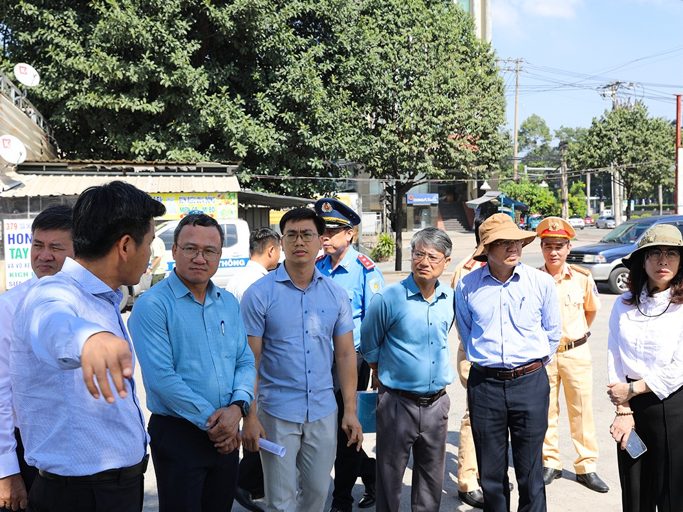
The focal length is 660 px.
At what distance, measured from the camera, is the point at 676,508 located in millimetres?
3238

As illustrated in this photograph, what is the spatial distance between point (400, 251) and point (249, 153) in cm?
768

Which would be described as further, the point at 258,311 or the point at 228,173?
the point at 228,173

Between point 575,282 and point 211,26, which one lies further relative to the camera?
point 211,26

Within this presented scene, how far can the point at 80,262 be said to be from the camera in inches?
87.4

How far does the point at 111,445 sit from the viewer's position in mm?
2231

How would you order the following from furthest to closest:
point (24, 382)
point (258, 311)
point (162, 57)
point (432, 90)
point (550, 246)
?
point (432, 90) → point (162, 57) → point (550, 246) → point (258, 311) → point (24, 382)

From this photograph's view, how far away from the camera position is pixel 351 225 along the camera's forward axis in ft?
15.3

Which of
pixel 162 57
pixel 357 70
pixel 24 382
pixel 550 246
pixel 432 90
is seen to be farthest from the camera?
pixel 432 90

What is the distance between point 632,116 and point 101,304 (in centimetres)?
4954

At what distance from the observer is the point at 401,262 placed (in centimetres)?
2698

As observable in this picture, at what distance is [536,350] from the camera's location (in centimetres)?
377

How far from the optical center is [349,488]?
441 centimetres

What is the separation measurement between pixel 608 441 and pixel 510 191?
1878 inches

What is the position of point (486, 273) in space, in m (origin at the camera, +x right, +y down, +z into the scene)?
(0.86, 0.10, 3.91)

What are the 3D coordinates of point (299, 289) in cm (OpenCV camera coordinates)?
(-22, 18, 354)

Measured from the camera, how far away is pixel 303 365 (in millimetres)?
3457

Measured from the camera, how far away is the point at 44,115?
20.6 meters

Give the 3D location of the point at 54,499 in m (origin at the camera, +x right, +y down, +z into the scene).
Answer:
(-0.95, 0.81, 2.22)

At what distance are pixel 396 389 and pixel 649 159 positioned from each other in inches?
1886

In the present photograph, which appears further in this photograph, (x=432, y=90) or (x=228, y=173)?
(x=432, y=90)

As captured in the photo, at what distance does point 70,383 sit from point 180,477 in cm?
91

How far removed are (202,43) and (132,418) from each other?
1762cm
